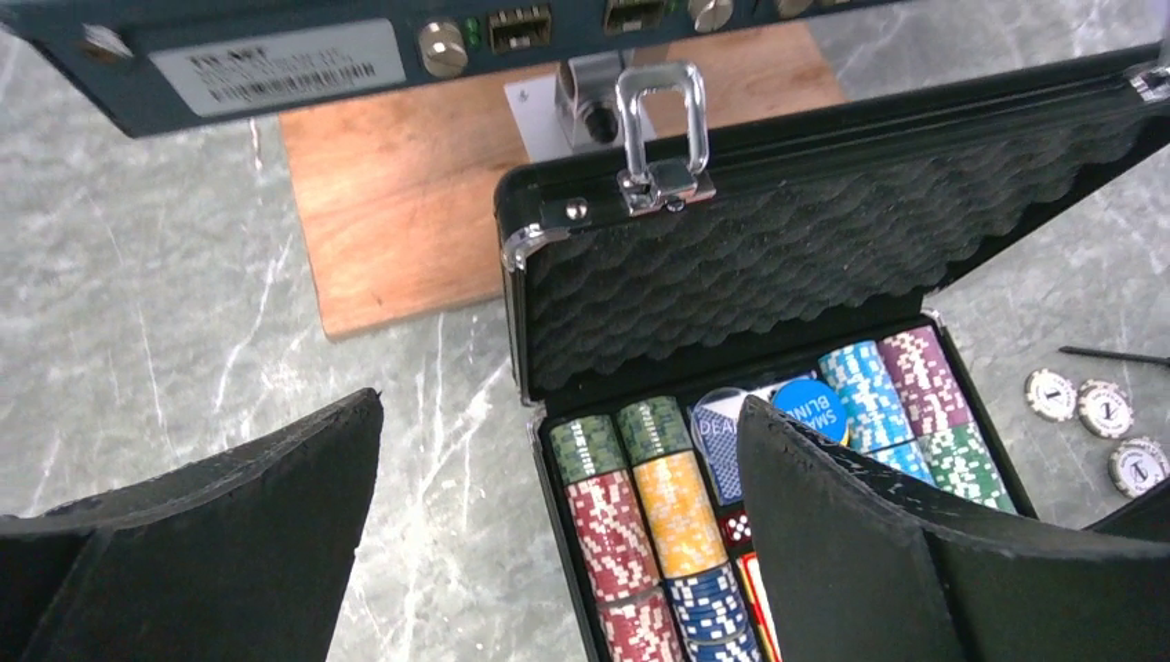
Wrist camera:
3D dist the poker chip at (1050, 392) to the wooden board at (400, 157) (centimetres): 51.4
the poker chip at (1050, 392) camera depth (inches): 17.3
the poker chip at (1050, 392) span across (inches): 1.6
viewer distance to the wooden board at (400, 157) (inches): 17.4
